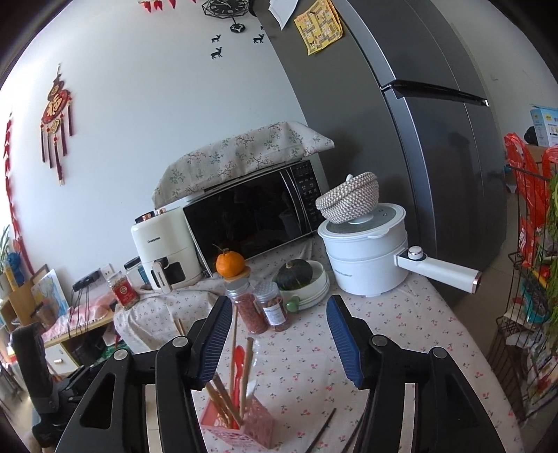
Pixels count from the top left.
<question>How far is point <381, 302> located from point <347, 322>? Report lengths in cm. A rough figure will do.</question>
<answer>44</answer>
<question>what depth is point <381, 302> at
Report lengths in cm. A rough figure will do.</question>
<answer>47</answer>
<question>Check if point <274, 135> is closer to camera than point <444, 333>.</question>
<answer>No</answer>
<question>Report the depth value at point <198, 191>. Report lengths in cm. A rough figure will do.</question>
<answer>61</answer>
